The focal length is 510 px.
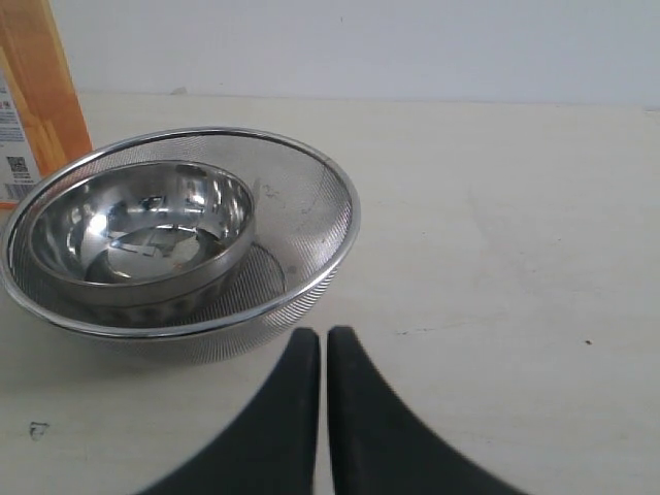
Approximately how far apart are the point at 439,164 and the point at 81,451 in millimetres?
380

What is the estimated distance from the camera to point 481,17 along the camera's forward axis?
567 mm

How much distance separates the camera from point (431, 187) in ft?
1.545

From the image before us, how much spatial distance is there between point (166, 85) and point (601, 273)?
519 mm

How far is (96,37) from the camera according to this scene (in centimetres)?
59.7

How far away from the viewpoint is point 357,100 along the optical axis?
62.6 cm

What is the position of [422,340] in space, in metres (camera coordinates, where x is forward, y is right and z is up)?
(0.327, 0.060, -0.073)

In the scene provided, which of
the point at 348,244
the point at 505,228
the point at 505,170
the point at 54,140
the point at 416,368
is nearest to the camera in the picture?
the point at 348,244

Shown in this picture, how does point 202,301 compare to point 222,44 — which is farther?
point 222,44

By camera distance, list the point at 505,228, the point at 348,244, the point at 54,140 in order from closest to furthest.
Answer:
1. the point at 348,244
2. the point at 54,140
3. the point at 505,228

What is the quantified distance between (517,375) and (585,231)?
17.2 cm

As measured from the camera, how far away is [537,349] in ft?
1.059

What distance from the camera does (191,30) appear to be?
58.8cm

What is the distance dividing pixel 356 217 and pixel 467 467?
23.2cm

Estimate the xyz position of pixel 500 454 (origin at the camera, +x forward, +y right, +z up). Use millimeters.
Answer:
(268, 89, -119)

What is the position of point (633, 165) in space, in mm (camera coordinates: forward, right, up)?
(506, 300, 61)

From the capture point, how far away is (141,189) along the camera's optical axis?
0.346 metres

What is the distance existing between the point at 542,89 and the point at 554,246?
0.292 m

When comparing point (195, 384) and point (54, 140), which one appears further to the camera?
point (54, 140)

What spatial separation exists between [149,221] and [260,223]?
3.01 inches

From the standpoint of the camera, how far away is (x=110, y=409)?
0.936 ft

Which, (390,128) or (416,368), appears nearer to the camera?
(416,368)

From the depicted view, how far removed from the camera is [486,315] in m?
0.345
